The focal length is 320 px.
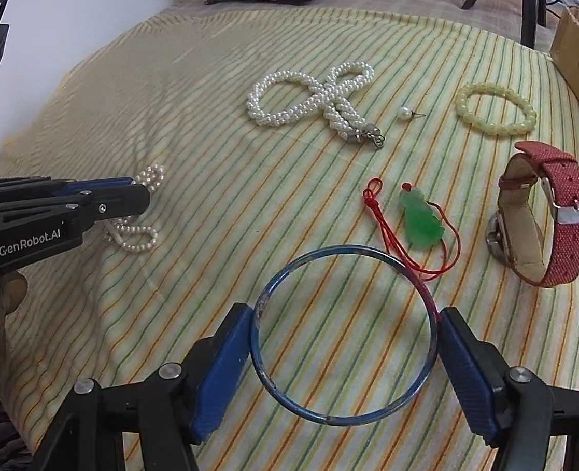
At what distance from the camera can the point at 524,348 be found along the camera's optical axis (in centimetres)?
9.9

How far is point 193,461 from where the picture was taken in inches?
2.06

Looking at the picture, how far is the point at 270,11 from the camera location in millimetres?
322

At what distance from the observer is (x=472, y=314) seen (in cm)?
11.5

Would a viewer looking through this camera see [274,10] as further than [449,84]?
Yes

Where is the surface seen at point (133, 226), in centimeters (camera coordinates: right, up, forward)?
(-9.9, 0.5, 18.3)

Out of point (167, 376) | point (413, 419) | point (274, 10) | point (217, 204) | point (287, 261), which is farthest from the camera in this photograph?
point (274, 10)

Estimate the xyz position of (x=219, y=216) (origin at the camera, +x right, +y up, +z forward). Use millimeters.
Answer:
(-38, 10, 169)

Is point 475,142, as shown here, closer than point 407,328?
No

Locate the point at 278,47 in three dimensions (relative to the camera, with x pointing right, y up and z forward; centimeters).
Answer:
(-1.7, 17.6, 26.4)

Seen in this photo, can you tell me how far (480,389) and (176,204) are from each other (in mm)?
176

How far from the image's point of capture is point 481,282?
12.0cm

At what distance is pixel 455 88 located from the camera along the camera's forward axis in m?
0.189

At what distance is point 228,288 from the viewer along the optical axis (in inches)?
5.78

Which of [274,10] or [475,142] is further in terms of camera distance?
[274,10]

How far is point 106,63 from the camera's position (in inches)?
14.13

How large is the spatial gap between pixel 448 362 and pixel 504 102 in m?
0.188

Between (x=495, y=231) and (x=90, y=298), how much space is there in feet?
0.739

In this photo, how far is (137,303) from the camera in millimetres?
154

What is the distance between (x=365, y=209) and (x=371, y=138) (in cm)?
4.9

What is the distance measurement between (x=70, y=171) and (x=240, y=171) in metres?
0.184

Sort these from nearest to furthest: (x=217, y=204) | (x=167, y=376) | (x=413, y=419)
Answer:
(x=167, y=376) < (x=413, y=419) < (x=217, y=204)

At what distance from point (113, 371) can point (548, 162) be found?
0.214 m
